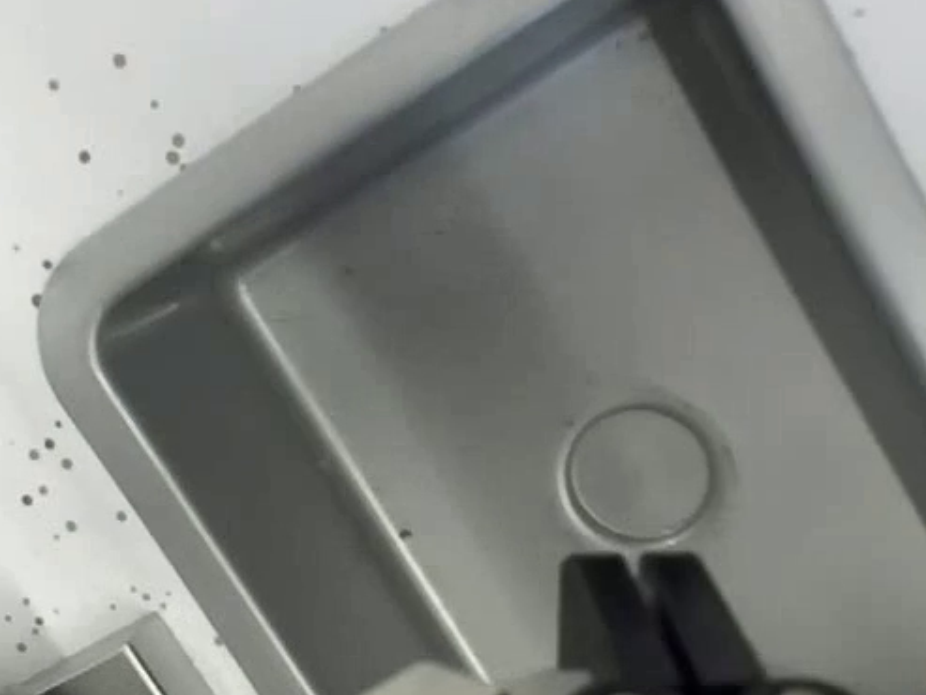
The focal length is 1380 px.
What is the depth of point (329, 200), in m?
0.364
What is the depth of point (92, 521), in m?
0.357
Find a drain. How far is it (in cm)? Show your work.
Pixel: (641, 459)
Opposite edges: (564, 474), (712, 474)
Size in pixels = 712 − 564 = 148 px
Physical size ≈ 4.0 cm
Distance from the camera = focal length × physical size ÷ size in pixels = 1380 × 4.0 ÷ 148 = 37.3 cm
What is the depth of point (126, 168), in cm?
32.6
